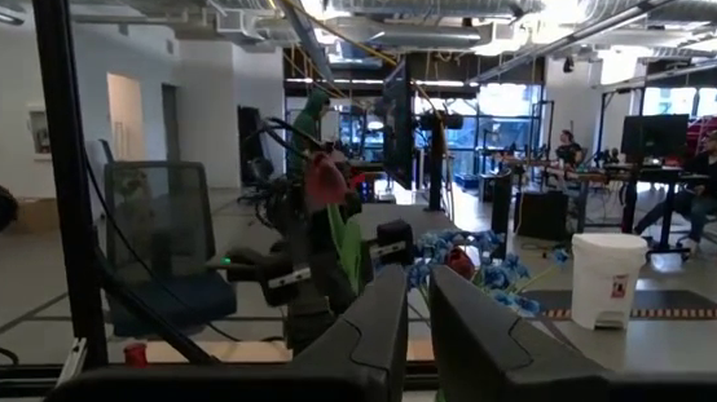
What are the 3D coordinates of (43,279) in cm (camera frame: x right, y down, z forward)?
(-264.4, 66.6, 358.0)

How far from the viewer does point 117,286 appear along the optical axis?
27.36 inches

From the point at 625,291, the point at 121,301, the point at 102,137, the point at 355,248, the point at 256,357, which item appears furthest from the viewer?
the point at 102,137

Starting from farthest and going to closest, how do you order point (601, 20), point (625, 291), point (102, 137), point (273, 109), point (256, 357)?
point (273, 109) > point (102, 137) > point (601, 20) > point (625, 291) > point (256, 357)

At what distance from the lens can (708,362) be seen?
2.39m

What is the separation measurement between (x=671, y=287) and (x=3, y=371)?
4455 millimetres

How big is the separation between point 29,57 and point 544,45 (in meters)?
6.14

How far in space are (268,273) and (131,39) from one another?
601.5cm

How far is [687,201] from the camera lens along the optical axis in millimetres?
4444

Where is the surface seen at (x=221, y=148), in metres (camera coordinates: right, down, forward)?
(-1.884, -0.734, 5.882)

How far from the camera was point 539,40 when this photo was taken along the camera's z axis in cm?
560.7

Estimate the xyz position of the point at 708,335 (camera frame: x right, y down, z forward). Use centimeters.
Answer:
(243.0, 93.4, 271.0)

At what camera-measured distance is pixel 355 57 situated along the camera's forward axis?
19.071ft

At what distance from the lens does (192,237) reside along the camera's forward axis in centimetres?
211.2

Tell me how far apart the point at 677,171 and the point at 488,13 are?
2.71 metres

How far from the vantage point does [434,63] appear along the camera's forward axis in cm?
612.3

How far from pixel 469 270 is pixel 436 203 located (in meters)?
1.23

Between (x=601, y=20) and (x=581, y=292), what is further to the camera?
(x=601, y=20)

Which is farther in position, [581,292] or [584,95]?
[584,95]

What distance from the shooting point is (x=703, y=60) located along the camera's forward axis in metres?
5.38

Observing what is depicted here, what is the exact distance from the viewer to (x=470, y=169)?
5.93 metres

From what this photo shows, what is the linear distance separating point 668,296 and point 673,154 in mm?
1714

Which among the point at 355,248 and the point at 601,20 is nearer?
the point at 355,248
